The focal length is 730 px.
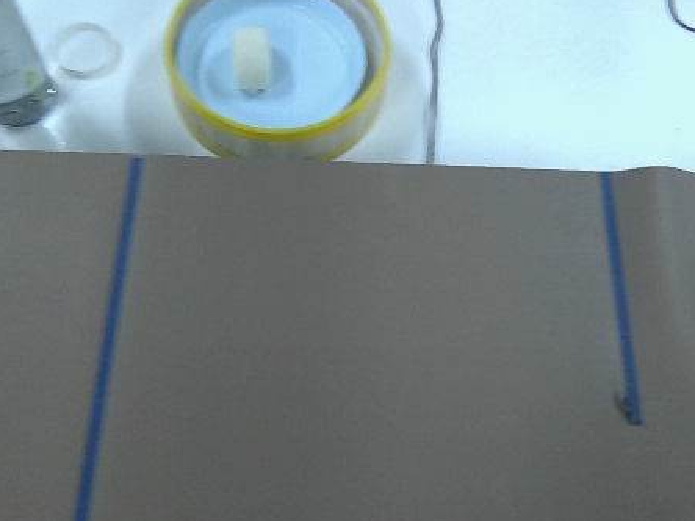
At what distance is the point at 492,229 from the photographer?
0.604 metres

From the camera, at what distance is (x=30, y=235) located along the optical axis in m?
0.575

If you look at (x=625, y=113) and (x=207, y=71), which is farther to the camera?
(x=625, y=113)

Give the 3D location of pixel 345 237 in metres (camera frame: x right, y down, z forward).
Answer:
(-0.002, -0.019, 0.592)

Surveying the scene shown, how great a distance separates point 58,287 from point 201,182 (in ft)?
0.453

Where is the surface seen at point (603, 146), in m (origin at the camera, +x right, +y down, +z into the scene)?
(0.274, -0.122, 0.775)

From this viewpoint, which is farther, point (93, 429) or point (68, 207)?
point (68, 207)

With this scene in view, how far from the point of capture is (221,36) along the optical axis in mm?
723

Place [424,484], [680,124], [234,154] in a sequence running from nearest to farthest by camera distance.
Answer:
[424,484]
[234,154]
[680,124]

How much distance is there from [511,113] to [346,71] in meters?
0.190

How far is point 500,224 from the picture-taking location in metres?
0.605

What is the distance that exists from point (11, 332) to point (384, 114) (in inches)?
16.44

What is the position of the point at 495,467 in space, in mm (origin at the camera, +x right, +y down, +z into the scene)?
(109, 152, 524)

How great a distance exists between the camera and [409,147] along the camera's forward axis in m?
0.753

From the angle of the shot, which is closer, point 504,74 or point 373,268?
point 373,268

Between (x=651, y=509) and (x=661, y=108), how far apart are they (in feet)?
1.529

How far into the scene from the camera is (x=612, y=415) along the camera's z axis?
54.6cm

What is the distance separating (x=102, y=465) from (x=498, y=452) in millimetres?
284

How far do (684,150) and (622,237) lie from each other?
0.238 meters

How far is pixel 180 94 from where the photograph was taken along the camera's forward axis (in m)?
0.671

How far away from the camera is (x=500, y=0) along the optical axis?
84.6 cm

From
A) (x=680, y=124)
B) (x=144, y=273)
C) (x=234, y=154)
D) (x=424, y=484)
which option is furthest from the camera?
(x=680, y=124)

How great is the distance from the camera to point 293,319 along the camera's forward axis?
560 mm
